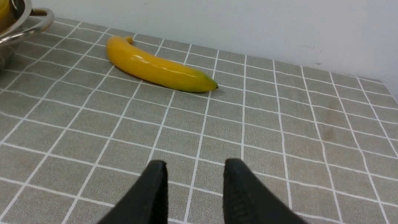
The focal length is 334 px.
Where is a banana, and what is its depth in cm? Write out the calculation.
Position in the image: (159, 66)
Edge pixels: (106, 44), (205, 92)
Size in pixels = √((205 - 106)² + (92 - 44)²) = 110 px
Actual size ≈ 16.7 cm
Depth = focal length · actual size / size in pixels = 334 · 16.7 / 110 = 50.7 cm
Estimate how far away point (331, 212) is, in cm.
32.6
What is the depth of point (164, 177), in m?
0.102
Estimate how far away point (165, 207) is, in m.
0.106
